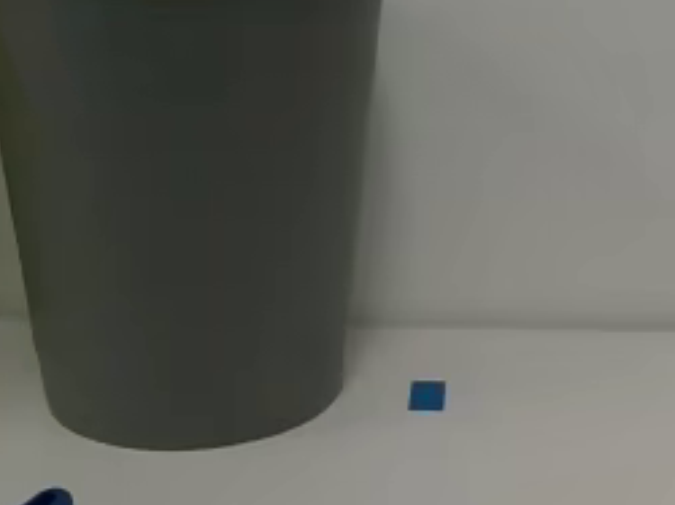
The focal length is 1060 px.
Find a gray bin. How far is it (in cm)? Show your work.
Position in the image: (187, 190)
Edges: (12, 200), (357, 207)
Apparent size = √((357 - 12)² + (207 - 200)²) = 345 px
Real size ≈ 16.5 cm
Distance = focal length · real size / apparent size = 1060 · 16.5 / 345 = 50.7 cm
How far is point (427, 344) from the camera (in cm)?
65.9
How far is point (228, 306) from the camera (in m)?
0.495
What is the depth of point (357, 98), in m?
0.521
